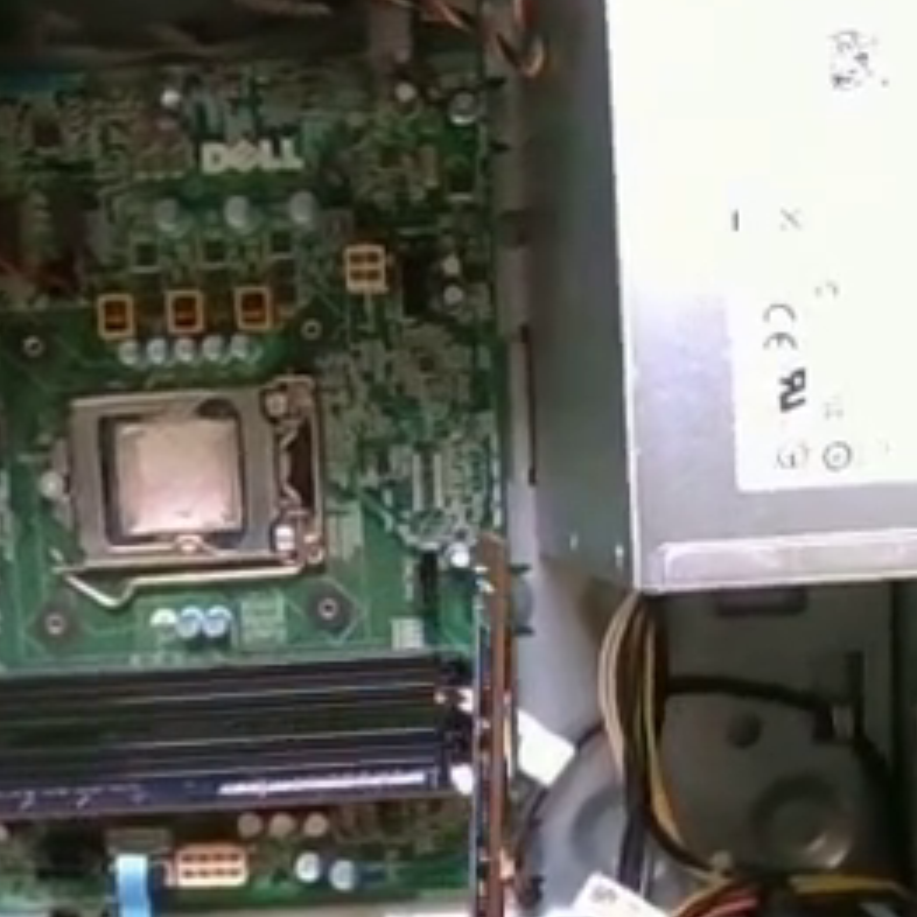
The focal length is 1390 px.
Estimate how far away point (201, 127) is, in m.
0.37
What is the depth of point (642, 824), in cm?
38.3
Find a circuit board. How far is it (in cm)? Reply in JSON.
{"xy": [187, 292], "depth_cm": 36.5}
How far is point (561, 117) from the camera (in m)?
0.29
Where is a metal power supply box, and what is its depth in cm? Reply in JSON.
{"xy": [817, 341], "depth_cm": 23.2}
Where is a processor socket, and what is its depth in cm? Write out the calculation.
Pixel: (194, 481)
Edges: (71, 476), (316, 476)
Apparent span = 316 - 71 = 245 px
Physical span ≈ 6.6 cm
Depth = focal length · physical span / apparent span = 1390 · 6.6 / 245 = 37.4 cm
